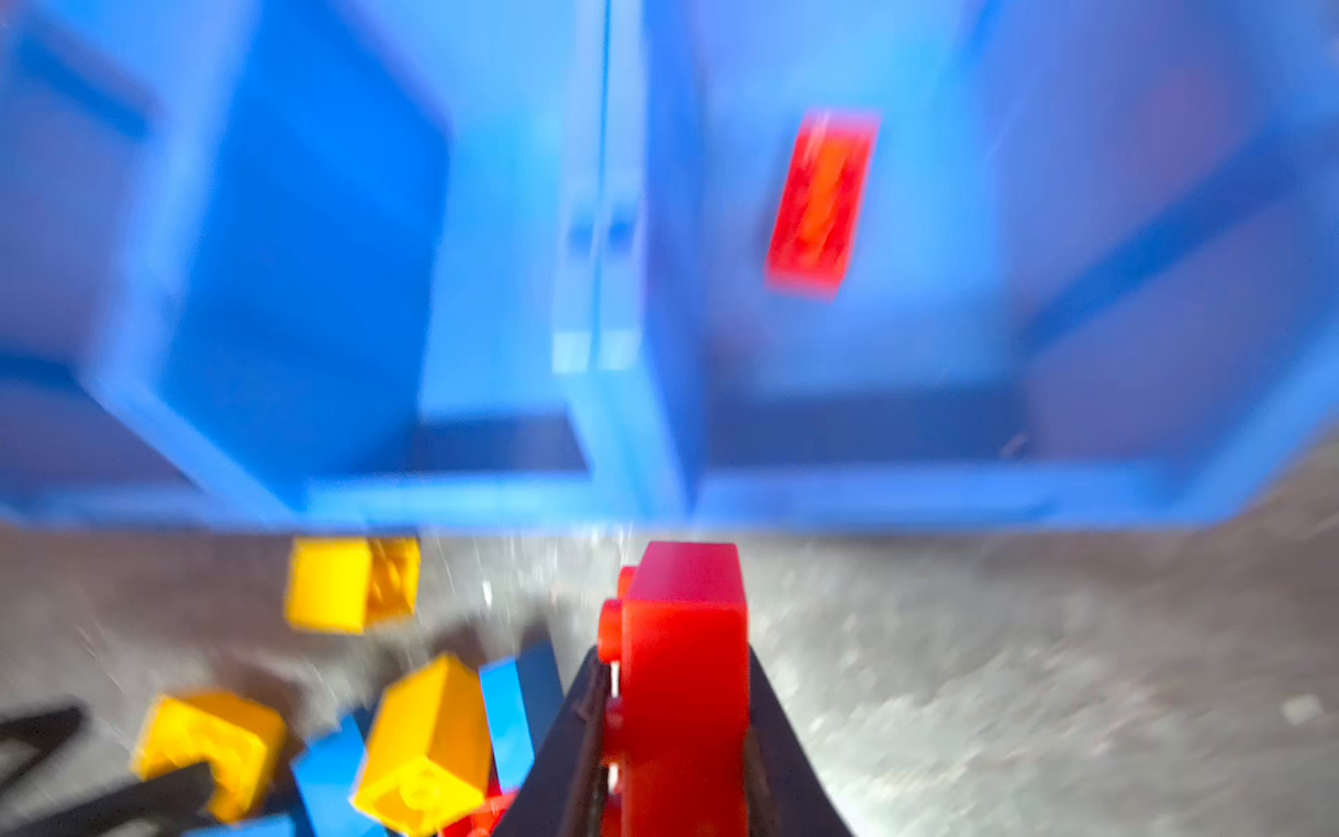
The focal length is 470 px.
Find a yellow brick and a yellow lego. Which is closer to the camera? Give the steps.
Yellow brick: pixel (216, 727), depth ≈ 21.1 cm
Yellow lego: pixel (429, 748), depth ≈ 16.6 cm
Comparison: 16.6 < 21.1
Closer to the camera: yellow lego
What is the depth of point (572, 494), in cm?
16.3
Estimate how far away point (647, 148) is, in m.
0.125
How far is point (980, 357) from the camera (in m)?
0.191
